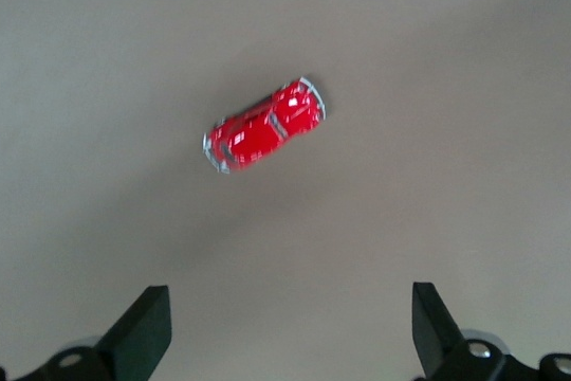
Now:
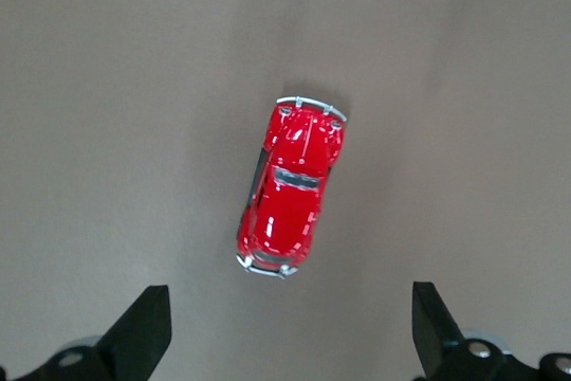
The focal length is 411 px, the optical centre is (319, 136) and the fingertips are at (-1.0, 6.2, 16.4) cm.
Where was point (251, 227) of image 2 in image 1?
[230, 129]
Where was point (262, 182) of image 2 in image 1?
[258, 113]
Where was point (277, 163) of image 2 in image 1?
[273, 110]
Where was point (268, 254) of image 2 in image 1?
[228, 149]
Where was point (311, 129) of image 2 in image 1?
[305, 107]
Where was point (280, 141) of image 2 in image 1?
[284, 100]
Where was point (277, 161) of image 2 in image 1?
[274, 109]
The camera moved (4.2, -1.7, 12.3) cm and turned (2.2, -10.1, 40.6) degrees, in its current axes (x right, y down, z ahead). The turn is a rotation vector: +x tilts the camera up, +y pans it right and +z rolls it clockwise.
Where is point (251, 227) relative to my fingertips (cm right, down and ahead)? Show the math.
Match in image 1: (230, 129)
Lens distortion: small
Without the rotation = (230, 129) rotated by (-2.2, 10.1, -40.6) degrees = (320, 178)
Disparity in x = 320 - 251 = 69 px
Pixels from centre = 320 - 319 = 1 px
Depth = (focal length * move right - pixels from centre * move ahead) / disparity = (411 * 4.2 - 1 * 12.3) / 69 = (1726.2 - 12.3) / 69 = 1713.9 / 69 = 24.8 cm
Right of the camera = (x - centre x) * depth / focal length = (251 - 319) * 24.8 / 411 = -4.1 cm
Down from the camera = (y - centre y) * depth / focal length = (227 - 136) * 24.8 / 411 = 5.5 cm
From the fingertips = (right, down, depth) - fingertips = (-4.1, 5.5, 24.8) - (-1.0, 6.2, 16.4) = (-3.1, -0.7, 8.4) cm
If I closed now, would that point be between the fingertips? no
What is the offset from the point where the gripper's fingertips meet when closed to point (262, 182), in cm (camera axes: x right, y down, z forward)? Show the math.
Match in image 1: (258, 113)
Lens distortion: small
Without the rotation = (258, 113) rotated by (-2.2, 10.1, -40.6) degrees = (330, 148)
Disparity in x = 330 - 262 = 68 px
Pixels from centre = 330 - 319 = 11 px
Depth = (focal length * move right - pixels from centre * move ahead) / disparity = (411 * 4.2 - 11 * 12.3) / 68 = (1726.2 - 135.3) / 68 = 1590.9 / 68 = 23.4 cm
Right of the camera = (x - centre x) * depth / focal length = (262 - 319) * 23.4 / 411 = -3.2 cm
Down from the camera = (y - centre y) * depth / focal length = (182 - 136) * 23.4 / 411 = 2.6 cm
From the fingertips = (right, down, depth) - fingertips = (-3.2, 2.6, 23.4) - (-1.0, 6.2, 16.4) = (-2.2, -3.6, 7.0) cm
If I closed now, would that point be between the fingertips? no
